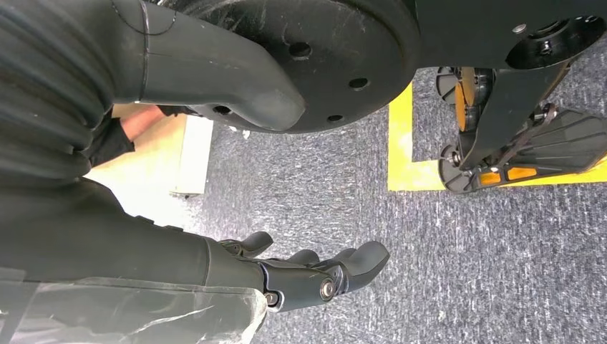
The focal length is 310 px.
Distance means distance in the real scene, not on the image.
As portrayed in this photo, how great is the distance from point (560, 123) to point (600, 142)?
77mm

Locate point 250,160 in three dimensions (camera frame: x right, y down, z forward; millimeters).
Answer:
(-277, -81, 1636)

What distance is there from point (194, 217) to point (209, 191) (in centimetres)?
17.2

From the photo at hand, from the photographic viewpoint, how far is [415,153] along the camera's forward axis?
38.75 inches

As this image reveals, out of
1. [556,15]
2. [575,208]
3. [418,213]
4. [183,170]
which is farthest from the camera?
[183,170]

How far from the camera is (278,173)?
56.79 inches

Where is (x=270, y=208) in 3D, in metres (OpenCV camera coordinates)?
(-0.144, 0.149, 1.410)

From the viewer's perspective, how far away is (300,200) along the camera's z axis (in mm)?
1292

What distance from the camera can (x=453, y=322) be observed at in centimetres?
76.2

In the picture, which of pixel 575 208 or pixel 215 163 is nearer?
pixel 575 208

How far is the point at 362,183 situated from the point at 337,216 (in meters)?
0.154

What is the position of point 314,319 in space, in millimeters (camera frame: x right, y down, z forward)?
(42, 501, 1076)

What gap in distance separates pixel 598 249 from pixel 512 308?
205mm

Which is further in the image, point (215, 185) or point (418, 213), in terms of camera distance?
point (215, 185)

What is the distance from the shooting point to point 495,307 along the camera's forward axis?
0.703 meters

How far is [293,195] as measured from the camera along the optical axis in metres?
1.319

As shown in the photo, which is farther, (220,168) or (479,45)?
(220,168)

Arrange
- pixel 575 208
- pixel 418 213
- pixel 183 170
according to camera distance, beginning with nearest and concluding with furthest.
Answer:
1. pixel 575 208
2. pixel 418 213
3. pixel 183 170

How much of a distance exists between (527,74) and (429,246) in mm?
658

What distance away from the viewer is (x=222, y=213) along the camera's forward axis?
1.683 meters

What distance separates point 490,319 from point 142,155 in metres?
1.683

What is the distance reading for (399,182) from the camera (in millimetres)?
1000

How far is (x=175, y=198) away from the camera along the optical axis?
1.656m
